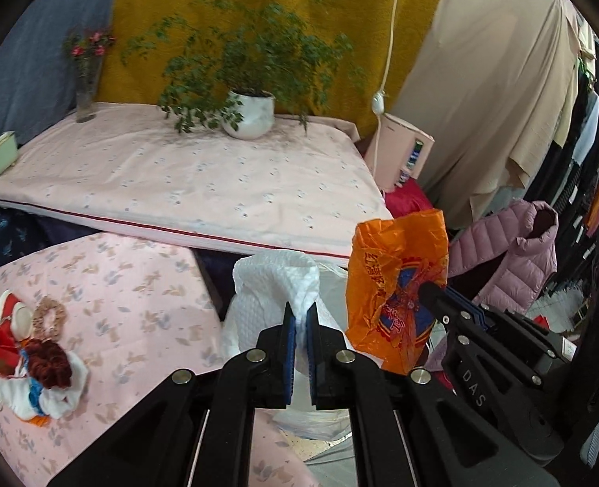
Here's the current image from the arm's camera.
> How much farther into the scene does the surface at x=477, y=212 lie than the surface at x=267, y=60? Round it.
31 centimeters.
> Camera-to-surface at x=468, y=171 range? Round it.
80 centimeters.
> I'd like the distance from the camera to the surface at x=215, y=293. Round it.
34 centimeters.
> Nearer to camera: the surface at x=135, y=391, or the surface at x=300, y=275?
The surface at x=300, y=275.
